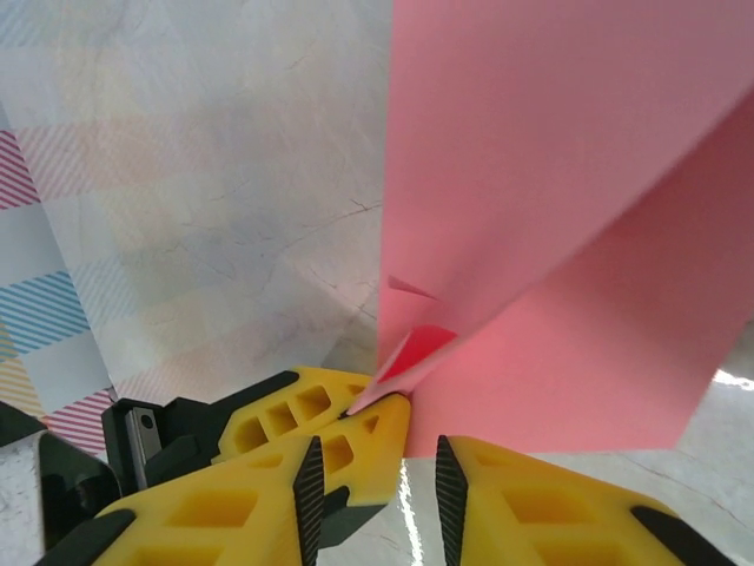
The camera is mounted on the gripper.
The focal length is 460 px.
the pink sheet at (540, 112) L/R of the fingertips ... Right.
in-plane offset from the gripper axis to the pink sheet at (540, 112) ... Right 36 millimeters / up 61 millimeters.
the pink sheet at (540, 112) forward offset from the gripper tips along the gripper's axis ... 42 millimeters.
